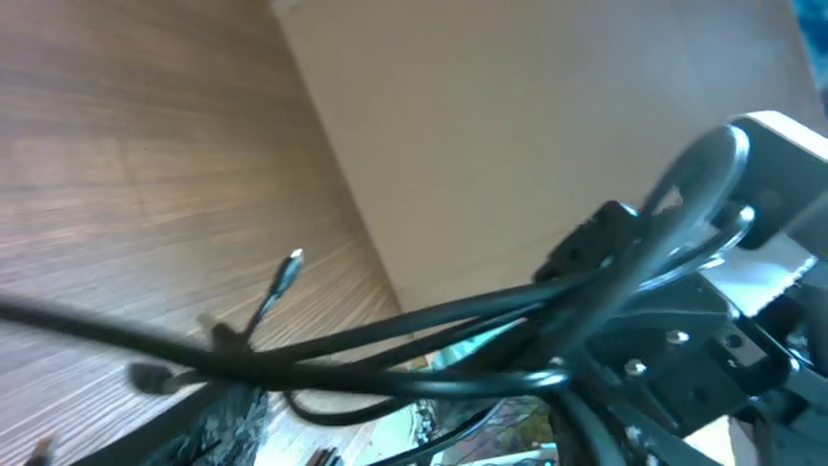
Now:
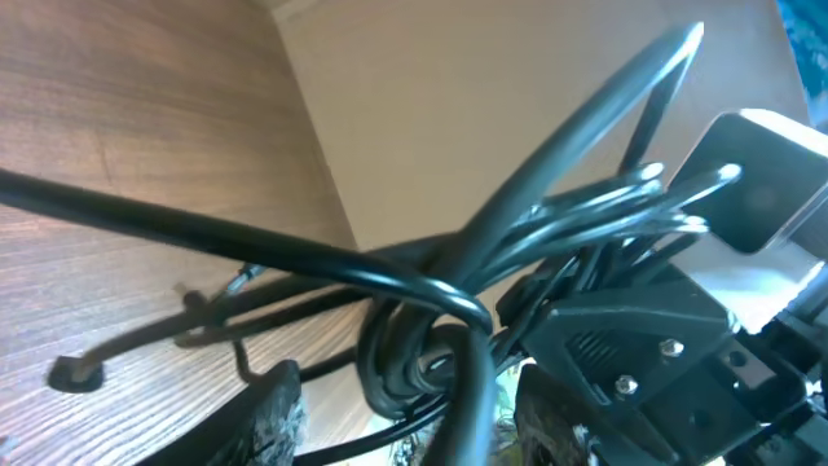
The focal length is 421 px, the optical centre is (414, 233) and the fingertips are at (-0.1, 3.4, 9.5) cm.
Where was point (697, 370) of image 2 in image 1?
[698, 352]
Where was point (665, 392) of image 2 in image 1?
[669, 372]
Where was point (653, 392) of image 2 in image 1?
[659, 373]
